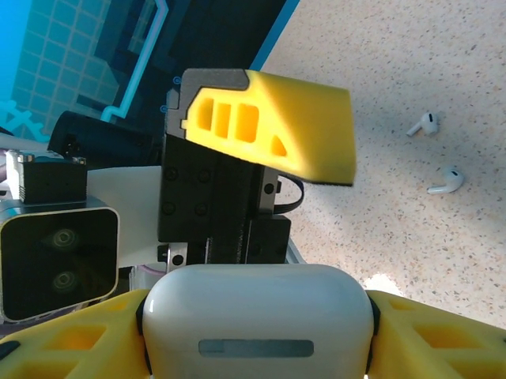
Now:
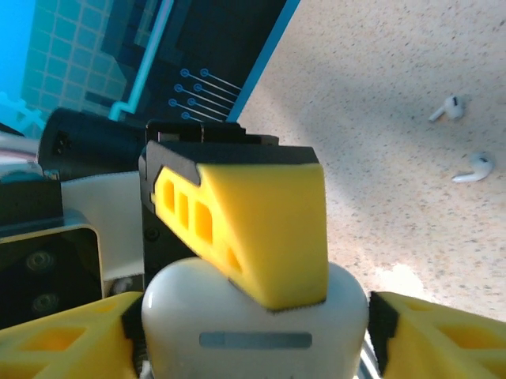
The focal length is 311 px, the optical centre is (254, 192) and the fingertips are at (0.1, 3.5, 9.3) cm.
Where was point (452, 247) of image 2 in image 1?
[426, 255]
